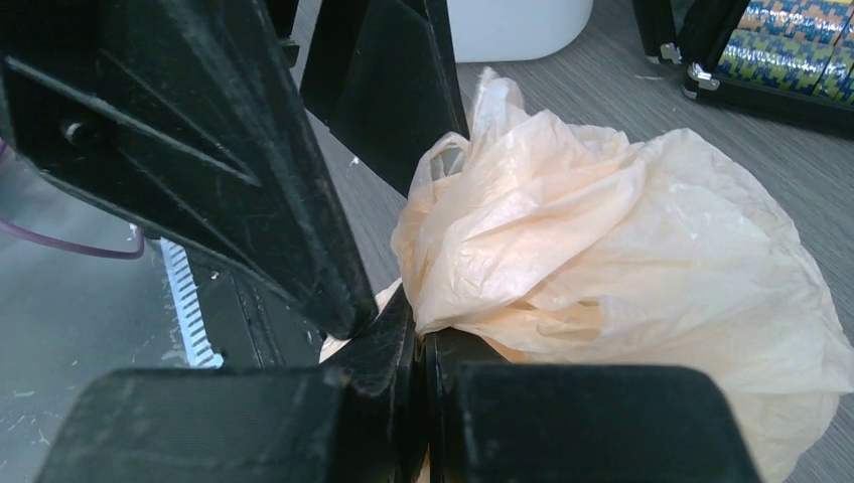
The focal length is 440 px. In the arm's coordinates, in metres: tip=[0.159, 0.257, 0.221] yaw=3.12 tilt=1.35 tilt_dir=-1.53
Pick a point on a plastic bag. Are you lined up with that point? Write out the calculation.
Plastic bag: at (597, 249)
Going straight down, the gripper lands at: (420, 292)
Error right in the image ~ 0.055 m
Error up in the image ~ -0.004 m
Image right, in the arm's axes = (cos(yaw), sin(yaw)) = (cos(3.12), sin(3.12)) = (-1.000, 0.022)
Image up, in the arm's axes = (-sin(yaw), cos(yaw)) = (-0.022, -1.000)
Move = error right * image right + error up * image up = 0.055 * (-1.000, 0.022) + (-0.004) * (-0.022, -1.000) = (-0.055, 0.005) m
Goal = tip + move = (0.159, 0.257) + (-0.055, 0.005) = (0.104, 0.262) m
Distance to move = sqrt((-0.055)**2 + 0.005**2) = 0.055 m
Lined up (within 0.02 m)? 0.055 >= 0.02, so no
